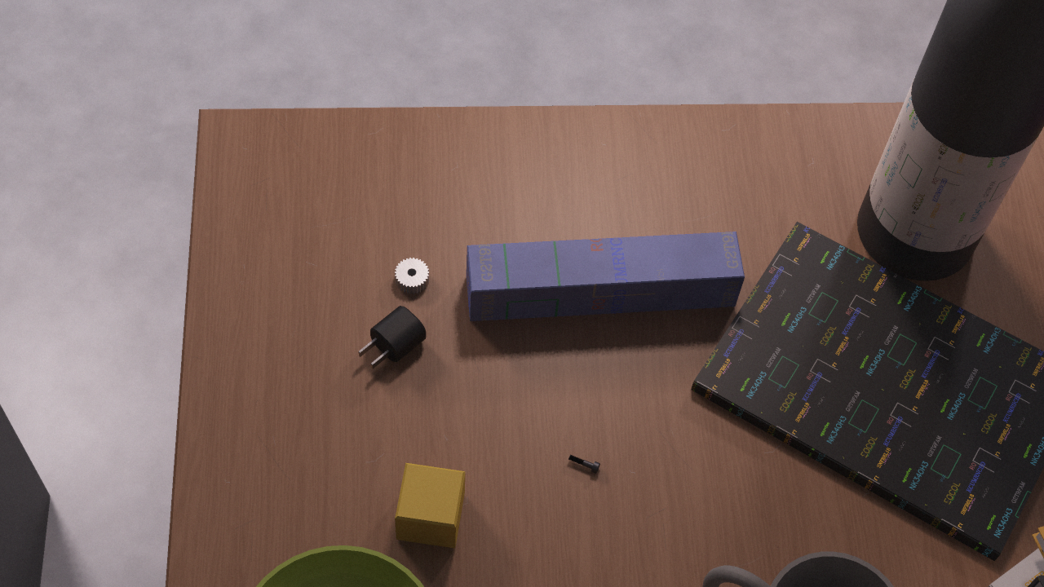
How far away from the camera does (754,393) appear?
1.08 m

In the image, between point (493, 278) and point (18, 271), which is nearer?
point (493, 278)

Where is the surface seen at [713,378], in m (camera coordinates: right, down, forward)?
(0.131, 0.058, 1.083)

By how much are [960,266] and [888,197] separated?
0.09 metres

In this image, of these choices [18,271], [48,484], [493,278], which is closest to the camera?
[493,278]

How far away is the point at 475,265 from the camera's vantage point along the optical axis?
108.4cm

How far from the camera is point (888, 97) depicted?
86.01 inches

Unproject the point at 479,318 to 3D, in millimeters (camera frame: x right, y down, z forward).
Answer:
(-29, 17, 1107)

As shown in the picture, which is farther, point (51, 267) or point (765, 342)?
point (51, 267)

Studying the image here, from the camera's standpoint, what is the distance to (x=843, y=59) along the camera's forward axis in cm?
221.5

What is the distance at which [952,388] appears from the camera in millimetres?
1087

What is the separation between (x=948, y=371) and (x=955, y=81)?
224 millimetres

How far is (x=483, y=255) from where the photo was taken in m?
1.09

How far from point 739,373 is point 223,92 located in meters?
1.23

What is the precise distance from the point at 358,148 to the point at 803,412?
382mm

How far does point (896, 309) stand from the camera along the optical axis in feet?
3.66

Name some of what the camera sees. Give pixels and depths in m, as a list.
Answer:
- gear (414,271): 1.121 m
- box (603,275): 1.085 m

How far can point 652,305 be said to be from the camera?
1.11m
